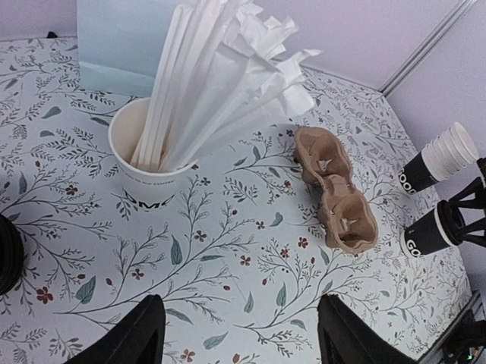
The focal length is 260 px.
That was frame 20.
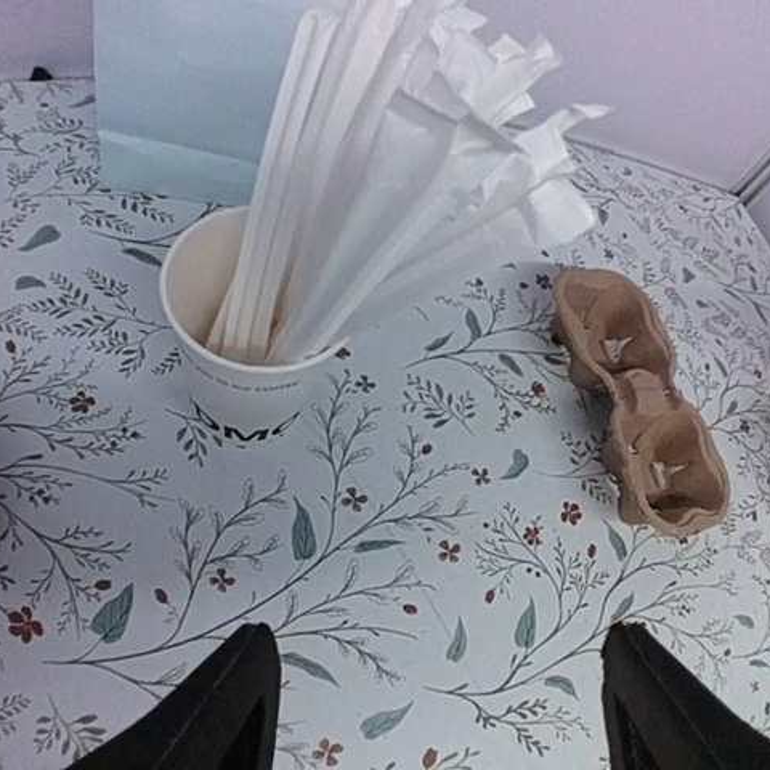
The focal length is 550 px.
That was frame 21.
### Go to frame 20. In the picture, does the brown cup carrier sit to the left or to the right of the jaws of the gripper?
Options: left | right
right

